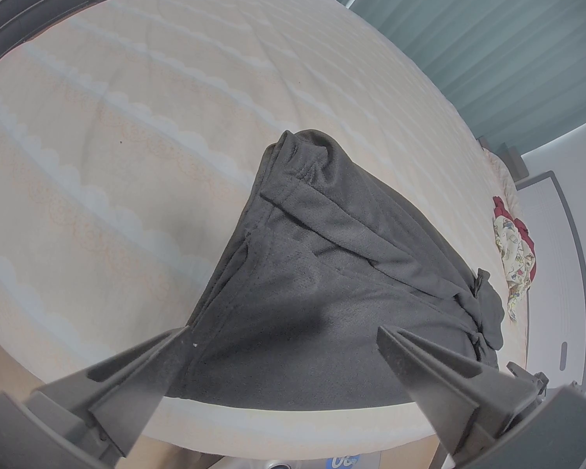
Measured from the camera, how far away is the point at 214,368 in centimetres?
10.1

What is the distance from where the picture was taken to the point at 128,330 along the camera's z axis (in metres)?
0.089

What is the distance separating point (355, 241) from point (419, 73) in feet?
3.635

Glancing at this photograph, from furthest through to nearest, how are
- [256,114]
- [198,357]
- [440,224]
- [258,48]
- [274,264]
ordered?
1. [440,224]
2. [258,48]
3. [256,114]
4. [274,264]
5. [198,357]

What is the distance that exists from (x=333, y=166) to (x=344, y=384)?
0.166 m

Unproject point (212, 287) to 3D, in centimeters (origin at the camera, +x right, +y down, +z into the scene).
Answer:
(-5.0, 3.4, 11.9)

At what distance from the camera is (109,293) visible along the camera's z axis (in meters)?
0.088

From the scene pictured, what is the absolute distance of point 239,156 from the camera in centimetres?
15.4

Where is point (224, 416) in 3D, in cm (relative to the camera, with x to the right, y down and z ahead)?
(-4.3, 11.7, 9.9)

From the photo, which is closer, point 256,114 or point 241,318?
point 241,318

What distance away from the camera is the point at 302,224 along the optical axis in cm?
15.6

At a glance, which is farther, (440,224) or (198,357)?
(440,224)

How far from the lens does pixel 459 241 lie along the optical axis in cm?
32.7

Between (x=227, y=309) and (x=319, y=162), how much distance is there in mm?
122

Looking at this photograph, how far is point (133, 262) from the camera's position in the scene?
10.0cm

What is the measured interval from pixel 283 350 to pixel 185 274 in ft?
0.260

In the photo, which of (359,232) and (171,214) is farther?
(359,232)

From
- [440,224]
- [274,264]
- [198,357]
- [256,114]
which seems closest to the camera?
[198,357]

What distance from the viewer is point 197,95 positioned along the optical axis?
0.151m

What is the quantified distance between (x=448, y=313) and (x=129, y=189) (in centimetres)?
36.6

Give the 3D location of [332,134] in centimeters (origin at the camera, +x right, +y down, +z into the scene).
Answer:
(4.7, -11.6, 21.8)

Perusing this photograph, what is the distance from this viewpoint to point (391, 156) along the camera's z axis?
0.891 feet

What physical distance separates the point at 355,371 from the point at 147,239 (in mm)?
176
